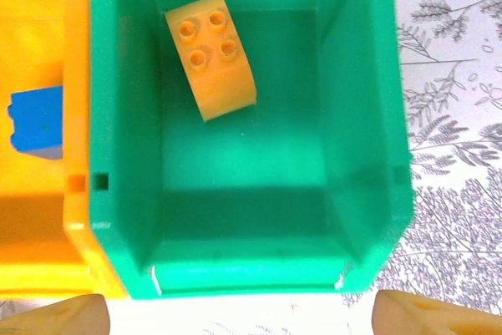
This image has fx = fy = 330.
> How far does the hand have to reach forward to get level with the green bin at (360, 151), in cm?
6.8
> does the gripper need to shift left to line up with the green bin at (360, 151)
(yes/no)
No.
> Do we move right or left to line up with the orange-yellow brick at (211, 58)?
left
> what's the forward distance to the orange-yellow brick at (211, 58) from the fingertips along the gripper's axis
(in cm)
10.5
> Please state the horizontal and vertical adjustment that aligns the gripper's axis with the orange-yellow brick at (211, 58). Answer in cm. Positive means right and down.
(-1.3, -6.0)
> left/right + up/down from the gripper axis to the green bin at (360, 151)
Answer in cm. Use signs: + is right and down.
(5.4, -2.4)
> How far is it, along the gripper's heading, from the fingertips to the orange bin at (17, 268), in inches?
2.1
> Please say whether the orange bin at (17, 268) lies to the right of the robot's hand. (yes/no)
No.
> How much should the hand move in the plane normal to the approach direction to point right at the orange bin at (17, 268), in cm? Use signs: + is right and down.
(-10.6, 3.0)
